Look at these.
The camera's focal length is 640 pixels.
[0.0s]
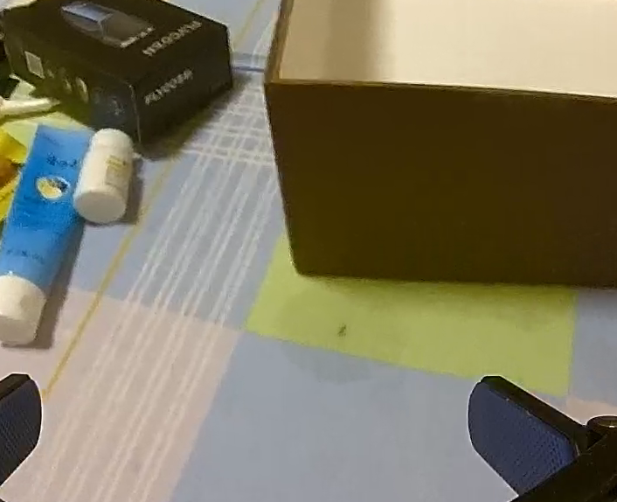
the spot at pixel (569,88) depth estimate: 358 mm
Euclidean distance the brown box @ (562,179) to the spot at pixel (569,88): 160 mm
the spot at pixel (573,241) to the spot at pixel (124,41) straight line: 253 mm
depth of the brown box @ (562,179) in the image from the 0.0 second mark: 226 mm
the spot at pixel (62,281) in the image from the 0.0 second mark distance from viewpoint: 311 mm
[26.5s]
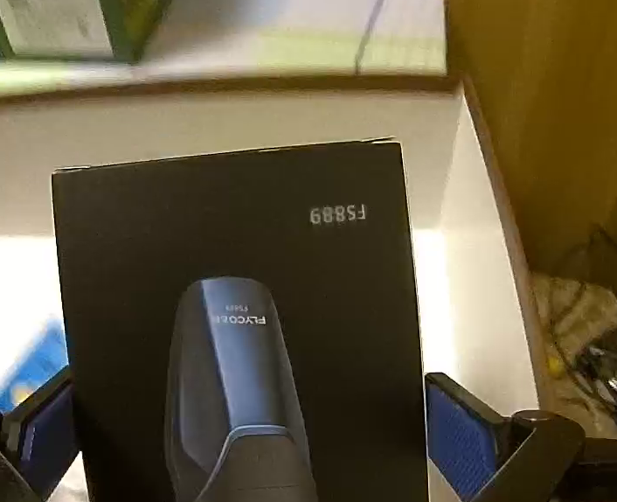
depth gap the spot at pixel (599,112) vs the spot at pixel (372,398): 507 mm
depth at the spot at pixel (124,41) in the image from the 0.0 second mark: 340 mm
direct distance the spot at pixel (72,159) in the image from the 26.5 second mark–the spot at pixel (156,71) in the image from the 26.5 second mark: 177 mm
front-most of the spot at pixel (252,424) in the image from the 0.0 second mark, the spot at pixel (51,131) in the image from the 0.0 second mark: The spot at pixel (252,424) in the image from the 0.0 second mark
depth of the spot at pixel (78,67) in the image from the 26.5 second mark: 475 mm
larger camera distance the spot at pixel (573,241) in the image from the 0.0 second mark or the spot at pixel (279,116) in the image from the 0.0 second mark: The spot at pixel (573,241) in the image from the 0.0 second mark
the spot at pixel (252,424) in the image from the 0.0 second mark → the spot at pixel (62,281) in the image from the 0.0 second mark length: 124 mm
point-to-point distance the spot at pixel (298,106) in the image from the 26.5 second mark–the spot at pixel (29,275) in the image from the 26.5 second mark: 188 mm
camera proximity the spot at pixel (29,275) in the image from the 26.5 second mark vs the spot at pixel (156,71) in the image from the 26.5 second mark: The spot at pixel (29,275) in the image from the 26.5 second mark
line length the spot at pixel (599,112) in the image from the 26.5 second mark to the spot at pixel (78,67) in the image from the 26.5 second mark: 519 mm
